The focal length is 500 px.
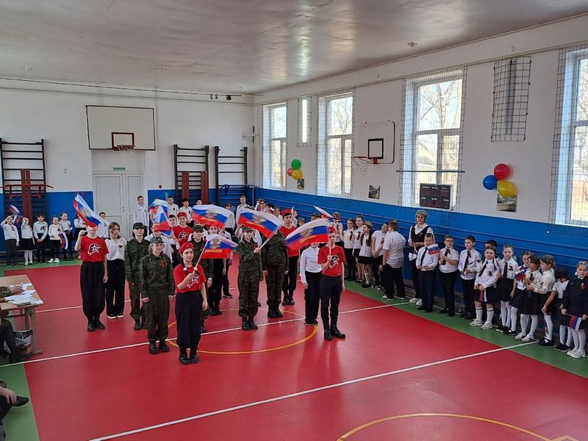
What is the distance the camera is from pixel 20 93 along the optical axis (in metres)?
14.4

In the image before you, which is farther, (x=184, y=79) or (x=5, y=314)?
(x=184, y=79)

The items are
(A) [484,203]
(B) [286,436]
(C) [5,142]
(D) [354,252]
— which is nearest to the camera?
(B) [286,436]

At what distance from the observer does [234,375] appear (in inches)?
259

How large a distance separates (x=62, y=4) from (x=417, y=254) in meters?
7.47

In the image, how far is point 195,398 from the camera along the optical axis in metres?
5.93

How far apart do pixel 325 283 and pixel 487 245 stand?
10.0ft

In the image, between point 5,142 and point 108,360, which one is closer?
point 108,360

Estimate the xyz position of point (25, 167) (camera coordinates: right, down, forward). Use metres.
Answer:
(-7.87, -1.54, 14.61)

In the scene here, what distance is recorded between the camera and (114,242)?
8.60 m

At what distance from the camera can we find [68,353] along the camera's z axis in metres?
7.35

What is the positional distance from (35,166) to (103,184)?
6.81 ft

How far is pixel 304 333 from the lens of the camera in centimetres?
827

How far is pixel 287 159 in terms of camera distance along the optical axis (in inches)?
633

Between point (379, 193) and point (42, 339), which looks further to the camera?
point (379, 193)

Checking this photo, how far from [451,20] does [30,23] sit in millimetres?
6929

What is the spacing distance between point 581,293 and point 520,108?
11.3 ft

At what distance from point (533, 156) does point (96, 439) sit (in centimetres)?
785

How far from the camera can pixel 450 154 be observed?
1041 cm

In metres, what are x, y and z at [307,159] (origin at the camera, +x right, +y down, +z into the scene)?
(0.41, -1.84, 14.95)

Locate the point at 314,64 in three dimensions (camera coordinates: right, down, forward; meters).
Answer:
(0.50, -3.72, 11.87)

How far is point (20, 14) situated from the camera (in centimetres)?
770

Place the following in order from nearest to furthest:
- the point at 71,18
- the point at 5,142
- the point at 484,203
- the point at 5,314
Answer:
1. the point at 5,314
2. the point at 71,18
3. the point at 484,203
4. the point at 5,142
